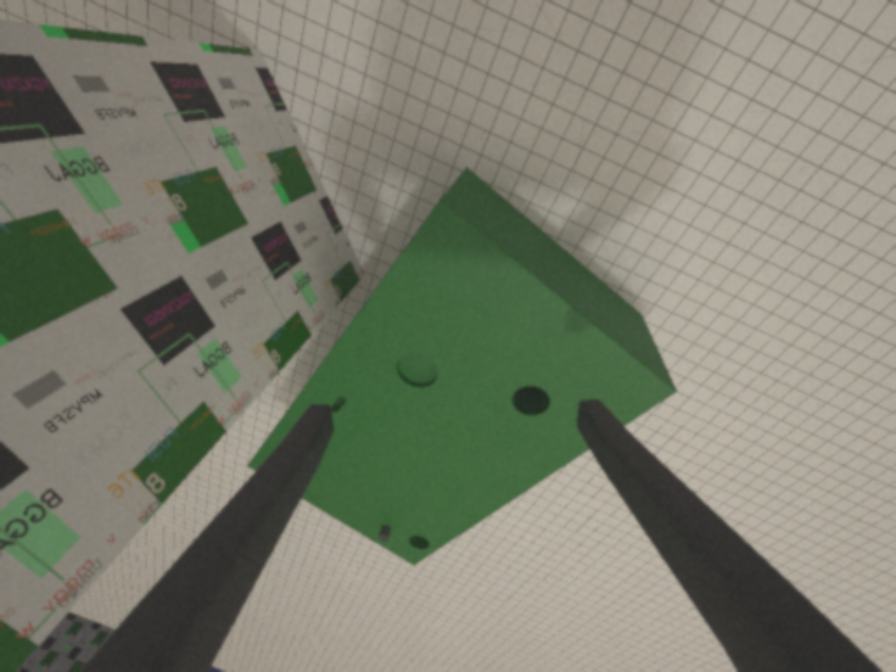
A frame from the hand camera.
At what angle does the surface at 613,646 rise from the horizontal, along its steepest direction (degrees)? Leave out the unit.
0
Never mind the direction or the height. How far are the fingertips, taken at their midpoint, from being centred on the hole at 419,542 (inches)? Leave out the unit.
6.7
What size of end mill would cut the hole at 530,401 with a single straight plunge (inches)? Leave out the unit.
0.7
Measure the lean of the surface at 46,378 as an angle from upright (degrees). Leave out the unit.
0
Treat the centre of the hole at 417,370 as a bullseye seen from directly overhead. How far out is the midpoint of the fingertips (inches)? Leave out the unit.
1.6
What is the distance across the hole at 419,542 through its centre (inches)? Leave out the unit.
0.6
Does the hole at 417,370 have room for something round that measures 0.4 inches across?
Yes.
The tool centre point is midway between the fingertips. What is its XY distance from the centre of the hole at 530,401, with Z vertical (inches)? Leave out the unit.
1.9
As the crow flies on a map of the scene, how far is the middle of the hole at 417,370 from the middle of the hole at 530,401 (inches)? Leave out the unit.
2.2
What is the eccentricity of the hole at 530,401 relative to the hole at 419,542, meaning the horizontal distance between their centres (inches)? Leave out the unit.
5.6
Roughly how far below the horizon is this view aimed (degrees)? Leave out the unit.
58
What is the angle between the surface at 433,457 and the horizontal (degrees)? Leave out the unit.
0
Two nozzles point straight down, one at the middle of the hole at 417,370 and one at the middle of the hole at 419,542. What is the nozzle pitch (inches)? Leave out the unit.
5.5
